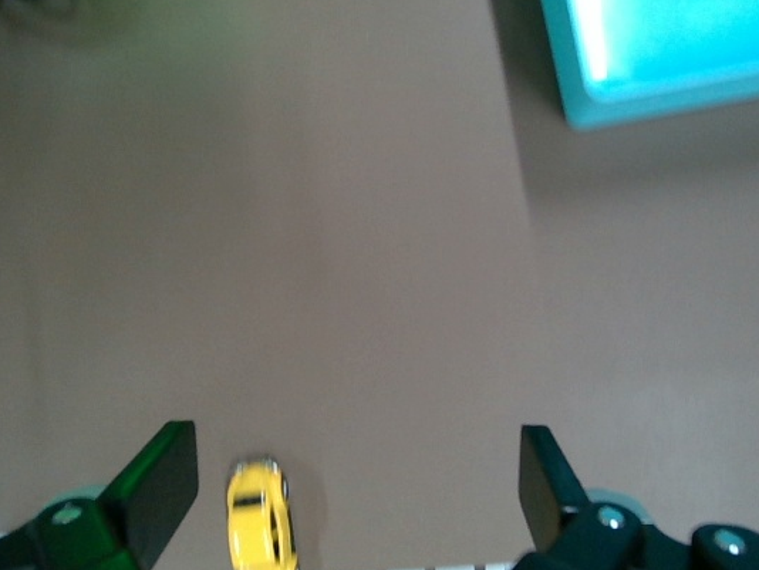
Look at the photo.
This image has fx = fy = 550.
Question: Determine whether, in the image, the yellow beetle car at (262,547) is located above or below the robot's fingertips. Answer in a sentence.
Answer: The yellow beetle car at (262,547) appears below the robot's fingertips in the image.

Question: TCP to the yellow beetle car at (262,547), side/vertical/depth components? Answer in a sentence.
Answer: The end effector reaches the yellow beetle car at (262,547) with its fingertips after moving 9.3 cm left, 20.9 cm down and 23.6 cm forward.

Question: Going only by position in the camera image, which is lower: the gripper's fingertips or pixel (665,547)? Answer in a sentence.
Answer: Pixel (665,547) is lower in the camera image.

